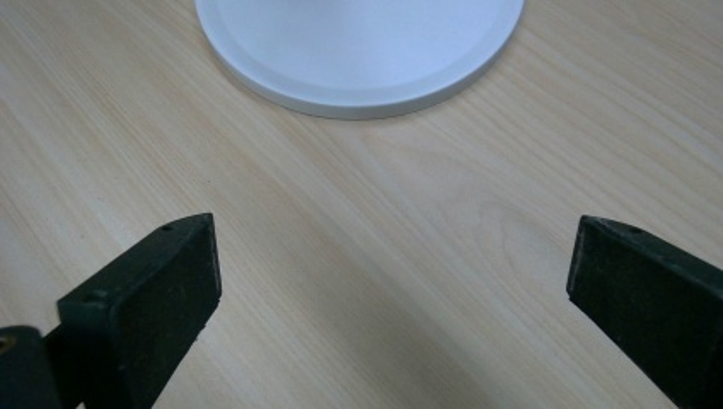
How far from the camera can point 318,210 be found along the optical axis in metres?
0.192

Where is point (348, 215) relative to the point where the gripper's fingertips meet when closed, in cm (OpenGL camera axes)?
(-1.5, 0.3, -7.9)

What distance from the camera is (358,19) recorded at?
0.706ft

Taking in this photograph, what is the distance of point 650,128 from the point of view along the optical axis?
7.99 inches

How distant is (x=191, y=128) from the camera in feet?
0.686

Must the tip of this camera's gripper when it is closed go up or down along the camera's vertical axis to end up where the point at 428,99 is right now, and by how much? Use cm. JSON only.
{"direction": "up", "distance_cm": 6.6}

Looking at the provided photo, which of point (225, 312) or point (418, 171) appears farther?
point (418, 171)

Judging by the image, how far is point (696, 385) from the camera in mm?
65

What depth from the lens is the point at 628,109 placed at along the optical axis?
20.7 cm

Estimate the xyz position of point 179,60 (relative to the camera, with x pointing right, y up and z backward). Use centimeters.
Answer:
(-11.0, 8.8, -22.4)

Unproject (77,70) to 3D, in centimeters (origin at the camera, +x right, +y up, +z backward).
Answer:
(-17.2, 8.2, -22.3)

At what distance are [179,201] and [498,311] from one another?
0.558 feet

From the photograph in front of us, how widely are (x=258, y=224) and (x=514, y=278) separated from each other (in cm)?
13.0

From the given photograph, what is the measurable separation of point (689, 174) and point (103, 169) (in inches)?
12.39

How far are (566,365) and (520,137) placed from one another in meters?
0.116

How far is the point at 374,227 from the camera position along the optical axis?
189 mm

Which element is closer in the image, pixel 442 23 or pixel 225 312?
pixel 225 312

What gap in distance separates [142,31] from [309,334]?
0.213 m

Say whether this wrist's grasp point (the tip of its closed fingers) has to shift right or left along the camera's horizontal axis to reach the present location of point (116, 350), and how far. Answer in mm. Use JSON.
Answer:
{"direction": "left", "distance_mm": 46}

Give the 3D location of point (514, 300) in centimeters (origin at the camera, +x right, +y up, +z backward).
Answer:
(7.3, -4.5, -17.6)

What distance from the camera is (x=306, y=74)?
0.206 metres

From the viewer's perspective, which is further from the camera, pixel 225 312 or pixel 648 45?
pixel 648 45

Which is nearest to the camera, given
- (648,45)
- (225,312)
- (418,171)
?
(225,312)

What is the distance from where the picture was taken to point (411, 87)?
0.200 meters

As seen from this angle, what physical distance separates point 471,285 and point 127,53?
243 mm

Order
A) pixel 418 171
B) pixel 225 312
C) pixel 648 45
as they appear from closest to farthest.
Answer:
pixel 225 312 → pixel 418 171 → pixel 648 45

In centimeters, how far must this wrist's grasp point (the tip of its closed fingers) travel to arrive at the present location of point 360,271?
7.4
